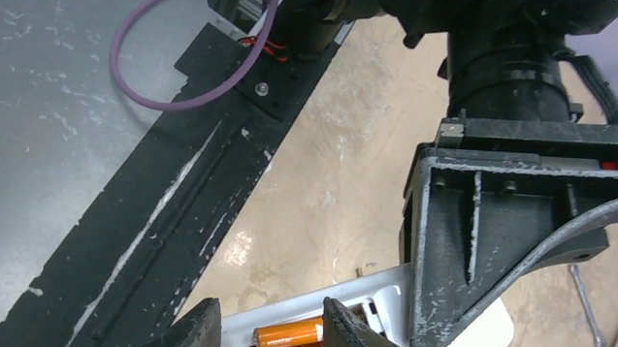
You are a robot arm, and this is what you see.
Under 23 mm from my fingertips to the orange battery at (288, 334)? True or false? False.
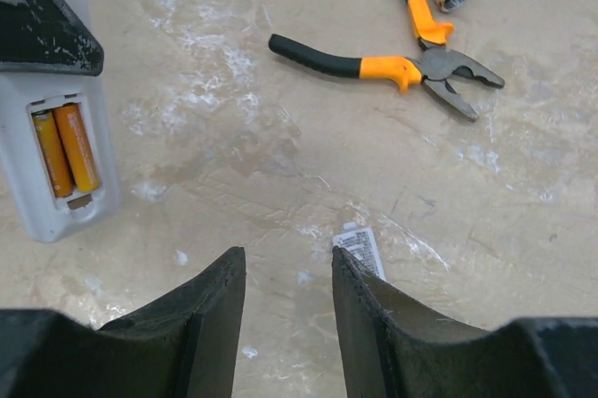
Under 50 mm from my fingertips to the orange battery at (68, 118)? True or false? False.
